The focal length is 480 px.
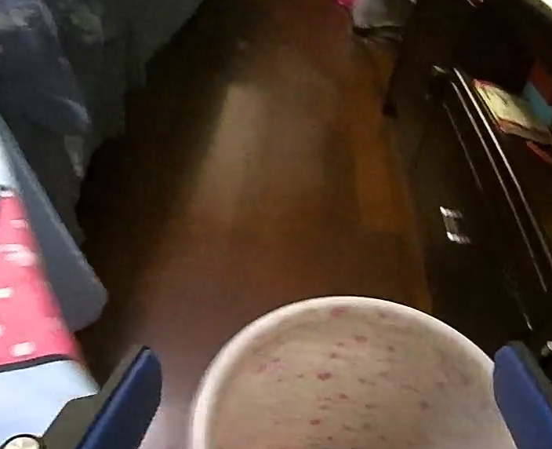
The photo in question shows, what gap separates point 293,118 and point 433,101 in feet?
1.50

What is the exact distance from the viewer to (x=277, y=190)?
1.09 metres

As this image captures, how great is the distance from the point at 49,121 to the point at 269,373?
388mm

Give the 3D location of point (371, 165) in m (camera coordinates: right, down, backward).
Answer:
(0.248, -0.155, -1.237)

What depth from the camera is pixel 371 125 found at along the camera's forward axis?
1.39 metres

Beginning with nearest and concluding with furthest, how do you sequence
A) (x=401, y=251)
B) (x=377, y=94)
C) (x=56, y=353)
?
1. (x=56, y=353)
2. (x=401, y=251)
3. (x=377, y=94)

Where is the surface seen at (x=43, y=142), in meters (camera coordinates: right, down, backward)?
(-0.286, -0.098, -0.534)

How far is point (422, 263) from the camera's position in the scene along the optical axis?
3.224 feet

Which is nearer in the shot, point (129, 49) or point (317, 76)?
point (129, 49)

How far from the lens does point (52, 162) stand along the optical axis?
0.57 metres

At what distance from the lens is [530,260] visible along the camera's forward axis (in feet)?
1.78

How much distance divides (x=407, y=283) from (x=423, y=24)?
692 millimetres

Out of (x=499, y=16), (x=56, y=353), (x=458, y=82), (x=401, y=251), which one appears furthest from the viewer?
(x=401, y=251)

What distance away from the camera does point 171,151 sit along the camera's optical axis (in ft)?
3.71

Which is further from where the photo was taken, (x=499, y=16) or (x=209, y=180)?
(x=209, y=180)

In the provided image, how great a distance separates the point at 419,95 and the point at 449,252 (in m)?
0.46

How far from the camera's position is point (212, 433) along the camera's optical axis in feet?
0.83

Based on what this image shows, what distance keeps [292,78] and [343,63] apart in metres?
0.29

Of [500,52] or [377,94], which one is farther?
[377,94]

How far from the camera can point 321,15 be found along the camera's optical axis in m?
2.09

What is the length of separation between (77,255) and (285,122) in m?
0.90

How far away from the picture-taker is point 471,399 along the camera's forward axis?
1.033ft

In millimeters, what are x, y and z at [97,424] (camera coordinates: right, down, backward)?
(-35, 38, -82)
